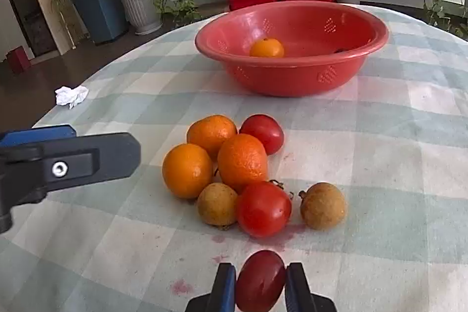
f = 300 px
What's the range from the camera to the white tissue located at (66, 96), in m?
About 0.330 meters from the camera.
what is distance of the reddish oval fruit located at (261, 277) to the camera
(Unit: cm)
Somewhere near 11.7 centimeters.
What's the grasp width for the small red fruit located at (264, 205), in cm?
It measures about 3.2 centimeters.
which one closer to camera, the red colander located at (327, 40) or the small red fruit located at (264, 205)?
The small red fruit is closer to the camera.
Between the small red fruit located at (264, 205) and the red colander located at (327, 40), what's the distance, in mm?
Close to 270 millimeters.
